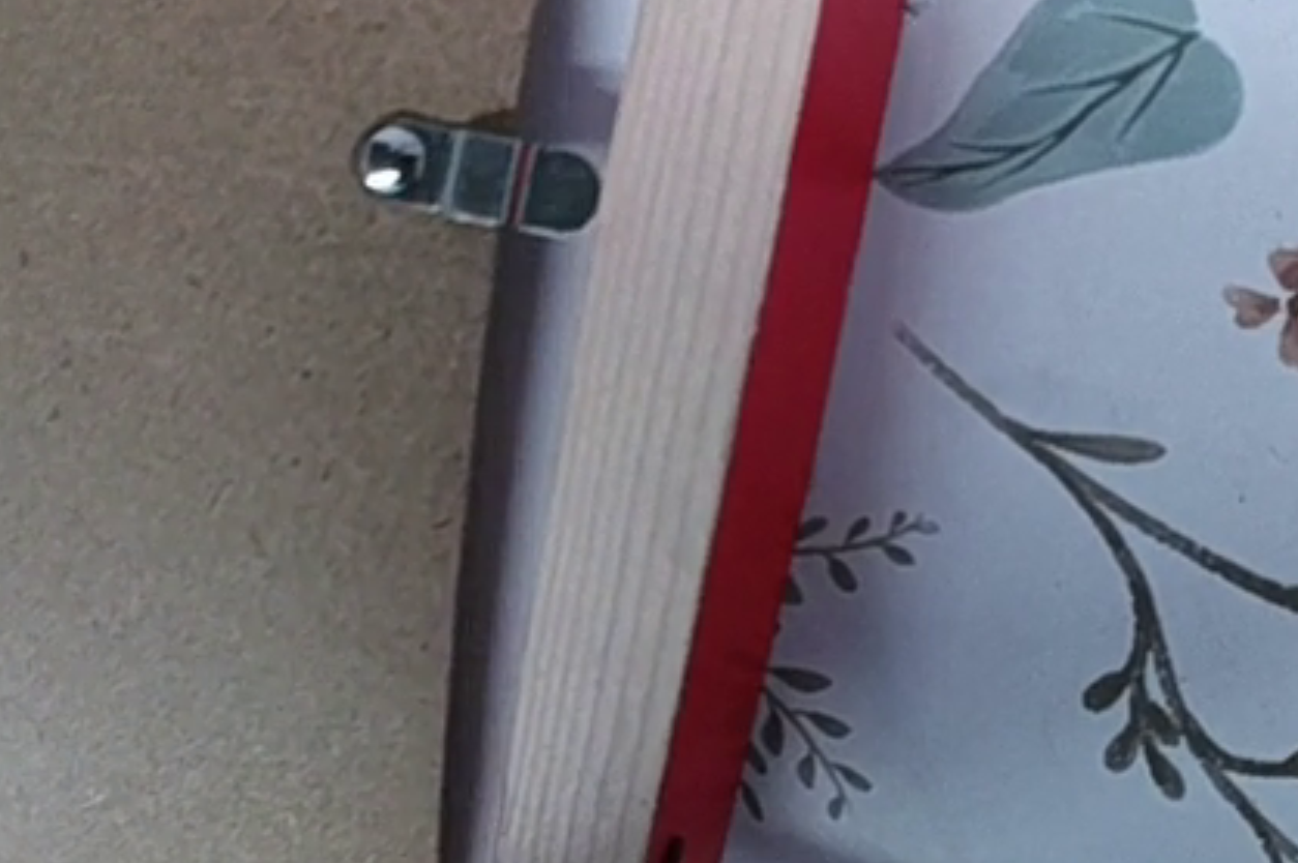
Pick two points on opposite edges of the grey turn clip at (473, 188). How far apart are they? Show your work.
Real size ~ 1.0 cm
Endpoints: (467, 221), (485, 129)
Size in pixels = sqrt((485 - 467)**2 + (221 - 129)**2) = 94 px
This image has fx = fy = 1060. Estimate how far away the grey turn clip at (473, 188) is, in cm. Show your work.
Depth = focal length * real size / size in pixels = 1060 * 1.0 / 94 = 11.3 cm
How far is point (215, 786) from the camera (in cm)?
12.6
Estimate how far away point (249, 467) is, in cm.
11.9
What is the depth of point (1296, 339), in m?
0.078
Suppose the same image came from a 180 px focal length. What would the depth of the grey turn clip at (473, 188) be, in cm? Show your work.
Depth = focal length * real size / size in pixels = 180 * 1.0 / 94 = 1.9 cm
